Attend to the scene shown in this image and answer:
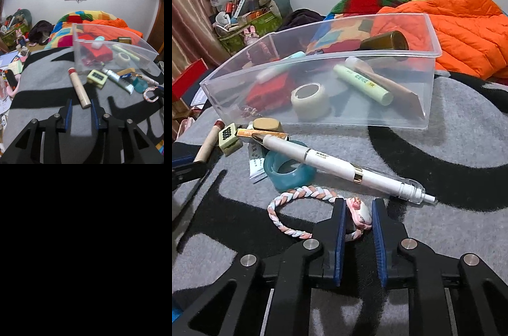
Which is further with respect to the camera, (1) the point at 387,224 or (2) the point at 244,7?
(2) the point at 244,7

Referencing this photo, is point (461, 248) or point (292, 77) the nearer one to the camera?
point (461, 248)

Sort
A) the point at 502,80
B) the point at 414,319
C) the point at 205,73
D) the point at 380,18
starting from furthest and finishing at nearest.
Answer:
the point at 205,73
the point at 502,80
the point at 380,18
the point at 414,319

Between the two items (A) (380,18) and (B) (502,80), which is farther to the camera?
(B) (502,80)

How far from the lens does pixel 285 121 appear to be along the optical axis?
0.208 m

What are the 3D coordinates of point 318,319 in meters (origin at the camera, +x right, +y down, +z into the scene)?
(-0.014, 0.088, 0.093)

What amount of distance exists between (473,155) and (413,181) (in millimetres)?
58

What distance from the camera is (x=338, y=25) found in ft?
0.773

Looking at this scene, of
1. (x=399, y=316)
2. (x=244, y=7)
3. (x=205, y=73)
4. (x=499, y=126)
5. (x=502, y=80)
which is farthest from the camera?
(x=244, y=7)

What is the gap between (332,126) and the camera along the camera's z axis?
0.192m

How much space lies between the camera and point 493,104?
15.0 centimetres

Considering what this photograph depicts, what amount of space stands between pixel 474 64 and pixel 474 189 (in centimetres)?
32.5

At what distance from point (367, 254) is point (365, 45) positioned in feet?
0.793

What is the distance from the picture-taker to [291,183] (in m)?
0.149

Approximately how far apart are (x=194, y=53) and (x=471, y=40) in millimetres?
1983

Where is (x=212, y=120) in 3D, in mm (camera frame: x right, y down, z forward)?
(-198, -69, 263)

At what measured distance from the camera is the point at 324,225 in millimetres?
95

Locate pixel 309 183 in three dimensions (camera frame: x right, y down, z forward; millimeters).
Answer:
(-23, 12, 154)

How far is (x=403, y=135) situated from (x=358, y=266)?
11.1 cm

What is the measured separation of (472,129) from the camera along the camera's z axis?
152 millimetres

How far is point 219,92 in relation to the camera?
7.63 inches

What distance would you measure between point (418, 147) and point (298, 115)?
0.392ft

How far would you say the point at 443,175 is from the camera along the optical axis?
13.4cm
